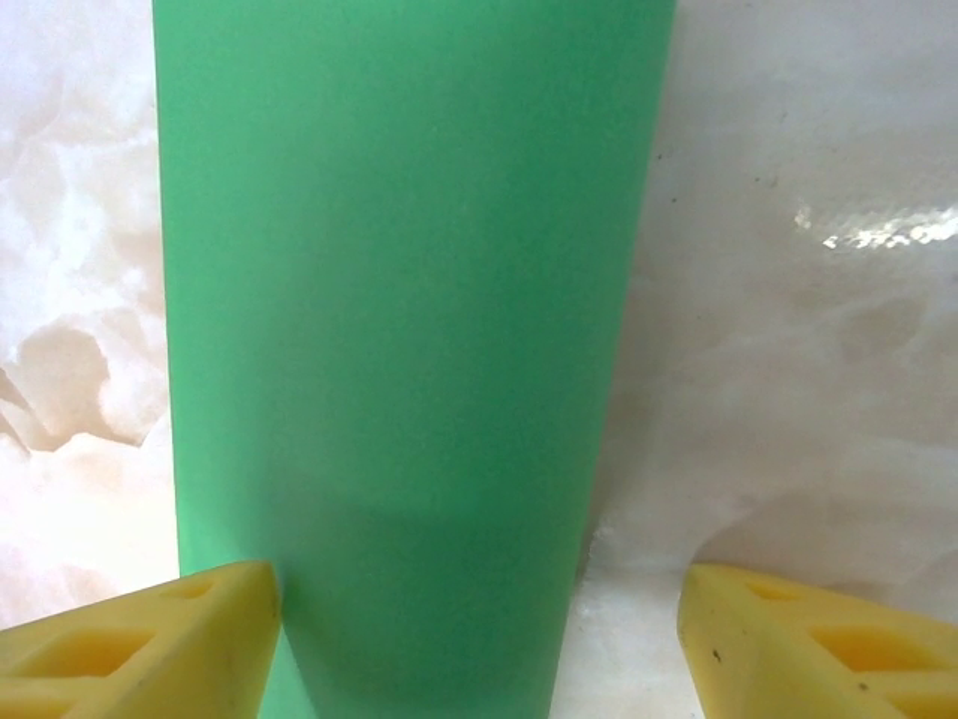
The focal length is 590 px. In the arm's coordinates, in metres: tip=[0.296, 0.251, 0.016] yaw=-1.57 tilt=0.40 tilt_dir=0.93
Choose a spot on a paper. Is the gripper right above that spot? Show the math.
Paper: at (403, 301)
Spot straight below the gripper: (483, 588)
Error right in the picture ~ -0.009 m
Error up in the picture ~ 0.046 m
Picture right, in the arm's axes = (cos(yaw), sin(yaw)) = (cos(-1.57), sin(-1.57)) = (0.001, -1.000)
Picture up, in the arm's axes = (-sin(yaw), cos(yaw)) = (1.000, 0.001)
Move = error right * picture right + error up * picture up = -0.009 * (0.001, -1.000) + 0.046 * (1.000, 0.001) = (0.046, 0.009) m
Goal = tip + move = (0.296, 0.251) + (0.046, 0.009) = (0.342, 0.260) m
Distance to move = sqrt(0.046**2 + 0.009**2) = 0.047 m
Lined up (within 0.02 m)? 0.047 >= 0.02, so no
